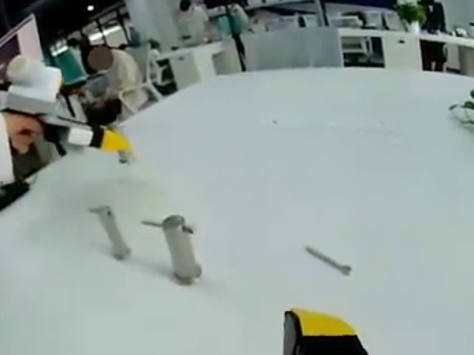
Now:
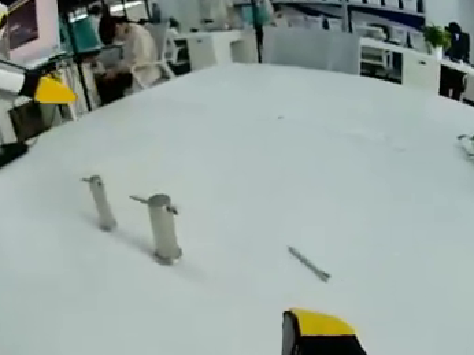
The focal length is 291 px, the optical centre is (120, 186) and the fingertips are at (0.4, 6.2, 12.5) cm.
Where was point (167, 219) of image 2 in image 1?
[184, 240]
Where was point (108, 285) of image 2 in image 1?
[131, 312]
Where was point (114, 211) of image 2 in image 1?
[126, 239]
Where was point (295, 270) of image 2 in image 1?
[313, 268]
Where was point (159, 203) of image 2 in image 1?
[174, 224]
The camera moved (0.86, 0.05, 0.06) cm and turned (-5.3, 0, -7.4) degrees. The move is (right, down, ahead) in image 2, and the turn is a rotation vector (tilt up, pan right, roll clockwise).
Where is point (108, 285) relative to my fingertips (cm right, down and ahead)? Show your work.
In image 1: (131, 312)
Lens distortion: small
Without the rotation = (131, 312) rotated by (5.3, 0, 7.4) degrees = (117, 282)
Parallax in x = 117 - 108 = 9 px, too small to triangulate
Estimated depth ≈ 24.9 cm
Right of the camera ≈ -1.0 cm
Down from the camera ≈ 8.9 cm
From the fingertips = (right, down, depth) - fingertips = (-1.0, 8.9, 24.9) - (0.4, 6.2, 12.5) = (-1.4, 2.7, 12.4) cm
If I closed now, would that point be between the fingertips? no
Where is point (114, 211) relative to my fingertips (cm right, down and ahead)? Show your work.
In image 1: (126, 239)
Lens distortion: small
Without the rotation = (126, 239) rotated by (5.3, 0, 7.4) degrees = (121, 212)
Parallax in x = 121 - 114 = 7 px, too small to triangulate
Estimated depth ≈ 34.7 cm
Right of the camera = (x - centre x) × depth / focal length = (114 - 120) × 34.7 / 291 = -0.7 cm
Down from the camera = (y - centre y) × depth / focal length = (211 - 186) × 34.7 / 291 = 3.0 cm
From the fingertips = (right, down, depth) - fingertips = (-0.7, 3.0, 34.7) - (0.4, 6.2, 12.5) = (-1.1, -3.2, 22.2) cm
If I closed now, would that point be between the fingertips? no
